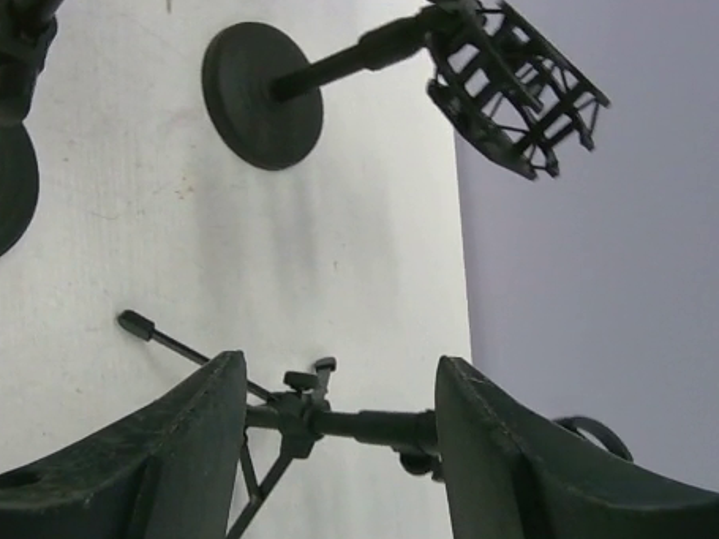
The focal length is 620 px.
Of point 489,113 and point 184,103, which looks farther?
point 184,103

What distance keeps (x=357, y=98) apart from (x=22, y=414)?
38.1 centimetres

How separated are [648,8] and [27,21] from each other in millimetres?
538

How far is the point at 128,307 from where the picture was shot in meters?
0.379

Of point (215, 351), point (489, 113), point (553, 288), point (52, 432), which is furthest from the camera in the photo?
point (553, 288)

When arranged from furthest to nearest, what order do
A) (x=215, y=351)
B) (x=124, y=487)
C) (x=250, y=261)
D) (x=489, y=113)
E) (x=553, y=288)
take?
(x=553, y=288)
(x=250, y=261)
(x=215, y=351)
(x=489, y=113)
(x=124, y=487)

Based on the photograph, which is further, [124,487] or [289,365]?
[289,365]

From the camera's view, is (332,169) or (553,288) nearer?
(332,169)

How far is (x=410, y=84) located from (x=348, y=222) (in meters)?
0.182

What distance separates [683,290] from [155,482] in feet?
1.835

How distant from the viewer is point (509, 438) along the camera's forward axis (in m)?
0.091

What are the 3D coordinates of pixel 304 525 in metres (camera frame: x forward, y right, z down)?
(0.467, -0.042, 0.196)

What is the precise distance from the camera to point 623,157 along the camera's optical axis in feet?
1.892

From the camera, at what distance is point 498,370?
0.668 meters

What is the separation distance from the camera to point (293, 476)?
0.464 metres

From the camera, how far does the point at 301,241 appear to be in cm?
49.7

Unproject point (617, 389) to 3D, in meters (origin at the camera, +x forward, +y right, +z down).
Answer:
(0.584, 0.243, 0.113)

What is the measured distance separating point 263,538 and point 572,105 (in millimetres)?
351

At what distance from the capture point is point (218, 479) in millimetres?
118

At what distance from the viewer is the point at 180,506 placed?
0.091 meters

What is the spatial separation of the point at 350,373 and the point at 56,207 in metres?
0.269

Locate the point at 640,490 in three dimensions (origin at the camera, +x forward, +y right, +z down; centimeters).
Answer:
(6.8, 3.1, 2.4)

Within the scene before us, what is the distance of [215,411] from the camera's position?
0.374ft
